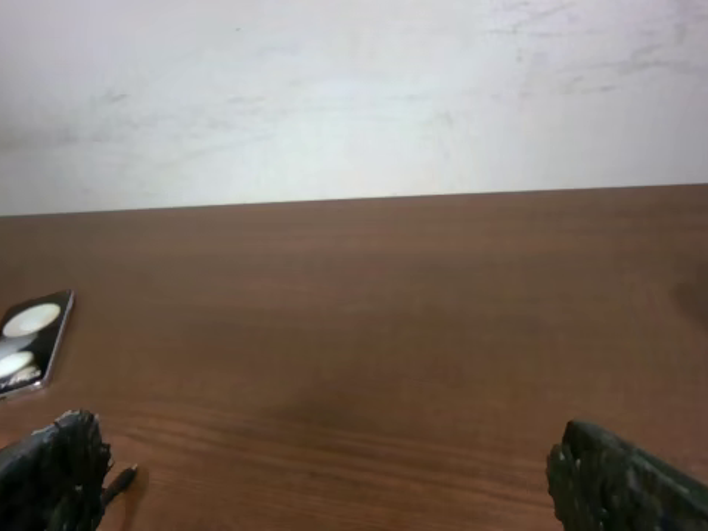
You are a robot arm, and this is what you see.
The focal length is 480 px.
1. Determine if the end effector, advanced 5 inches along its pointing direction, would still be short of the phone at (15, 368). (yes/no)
Yes
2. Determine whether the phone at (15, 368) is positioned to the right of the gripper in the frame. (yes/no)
No
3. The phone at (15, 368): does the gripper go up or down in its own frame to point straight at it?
Down
